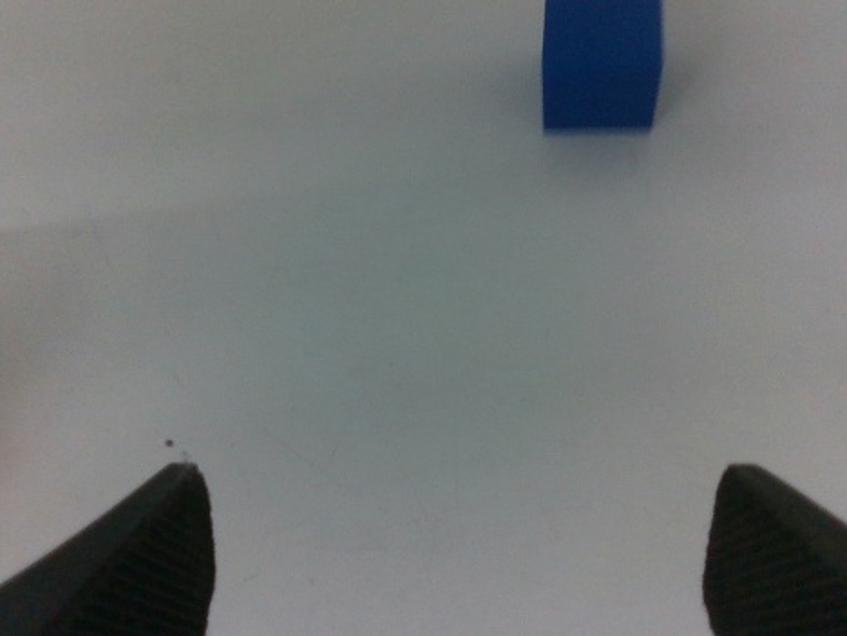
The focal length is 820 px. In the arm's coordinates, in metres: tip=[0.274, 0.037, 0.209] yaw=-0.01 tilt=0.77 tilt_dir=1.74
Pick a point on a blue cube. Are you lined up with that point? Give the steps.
Blue cube: pixel (601, 51)
Spot straight below the gripper: (528, 607)
Gap right in the picture ≈ 0.042 m
Gap up in the picture ≈ 0.216 m
Picture right, in the arm's axes = (cos(yaw), sin(yaw)) = (cos(-0.01), sin(-0.01)) = (1.000, -0.010)
Picture up, in the arm's axes = (-sin(yaw), cos(yaw)) = (0.010, 1.000)
Move = gap right × picture right + gap up × picture up = 0.042 × (1.000, -0.010) + 0.216 × (0.010, 1.000) = (0.044, 0.216) m
New position = tip + move = (0.274, 0.037) + (0.044, 0.216) = (0.318, 0.253) m
Distance to move = √(0.044² + 0.216²) = 0.220 m
Lined up (within 0.02 m)? 0.220 ≥ 0.02, so no
